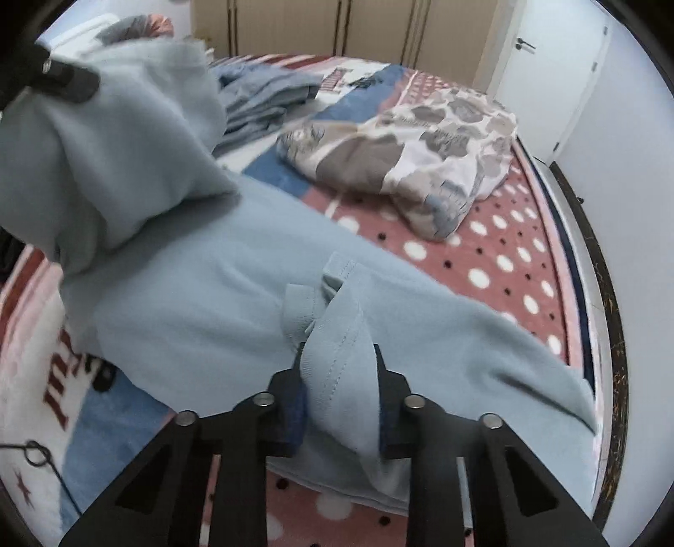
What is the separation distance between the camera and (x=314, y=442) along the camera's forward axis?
0.10 metres

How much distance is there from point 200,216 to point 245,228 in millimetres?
45

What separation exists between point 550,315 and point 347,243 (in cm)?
19.6

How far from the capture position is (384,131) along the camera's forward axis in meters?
0.24

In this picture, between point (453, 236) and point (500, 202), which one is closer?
point (453, 236)

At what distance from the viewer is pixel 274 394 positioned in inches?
3.32

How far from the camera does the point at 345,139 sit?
224mm

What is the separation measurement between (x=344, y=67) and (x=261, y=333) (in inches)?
32.17

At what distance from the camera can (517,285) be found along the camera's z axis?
0.19 meters

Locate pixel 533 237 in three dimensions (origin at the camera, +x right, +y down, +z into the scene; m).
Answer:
(0.225, -0.057, 0.231)

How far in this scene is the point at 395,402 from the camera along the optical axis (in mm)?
80

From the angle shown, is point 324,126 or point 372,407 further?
point 324,126

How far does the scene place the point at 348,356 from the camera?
0.10 meters

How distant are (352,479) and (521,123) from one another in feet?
8.80

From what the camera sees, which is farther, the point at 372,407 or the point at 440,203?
the point at 440,203

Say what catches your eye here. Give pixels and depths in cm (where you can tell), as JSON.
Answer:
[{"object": "thin black cable", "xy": [38, 455]}, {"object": "pants", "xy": [190, 295], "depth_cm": 14.2}]

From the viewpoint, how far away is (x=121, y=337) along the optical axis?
12.1 centimetres

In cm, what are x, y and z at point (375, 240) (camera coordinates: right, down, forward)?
(3.0, -3.7, 20.3)
